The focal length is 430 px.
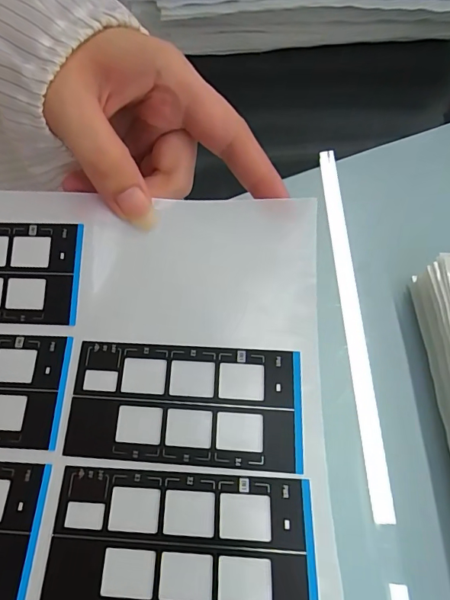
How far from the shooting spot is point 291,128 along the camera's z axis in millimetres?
420

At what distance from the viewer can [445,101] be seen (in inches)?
15.49

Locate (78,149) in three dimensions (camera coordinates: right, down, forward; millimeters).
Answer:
(-61, -62, 169)

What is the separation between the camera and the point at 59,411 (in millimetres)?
167

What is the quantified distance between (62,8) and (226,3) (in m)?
0.183

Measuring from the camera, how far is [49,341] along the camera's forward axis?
0.178 m

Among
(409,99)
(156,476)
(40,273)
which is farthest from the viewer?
(409,99)

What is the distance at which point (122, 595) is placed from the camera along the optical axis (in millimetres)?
140

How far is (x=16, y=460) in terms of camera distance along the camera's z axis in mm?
158

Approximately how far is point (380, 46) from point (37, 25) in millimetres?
310

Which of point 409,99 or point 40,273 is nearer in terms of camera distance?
point 40,273

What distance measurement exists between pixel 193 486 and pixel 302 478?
0.130 feet

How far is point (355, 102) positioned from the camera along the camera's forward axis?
0.403 metres

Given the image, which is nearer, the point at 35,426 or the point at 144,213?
the point at 35,426

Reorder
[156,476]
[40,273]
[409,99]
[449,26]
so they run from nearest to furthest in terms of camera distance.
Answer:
[156,476] → [40,273] → [449,26] → [409,99]

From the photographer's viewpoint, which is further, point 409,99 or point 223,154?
point 409,99

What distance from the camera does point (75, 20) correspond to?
166 mm

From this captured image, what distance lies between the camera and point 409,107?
402 mm

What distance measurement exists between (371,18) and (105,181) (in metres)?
0.279

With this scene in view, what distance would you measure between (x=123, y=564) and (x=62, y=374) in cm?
7.3

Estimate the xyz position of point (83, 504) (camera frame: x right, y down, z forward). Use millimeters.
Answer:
(-53, 74, 152)

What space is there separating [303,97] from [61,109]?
28.9 cm

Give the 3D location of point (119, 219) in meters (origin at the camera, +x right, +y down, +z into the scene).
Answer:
(-0.050, -0.037, 0.190)
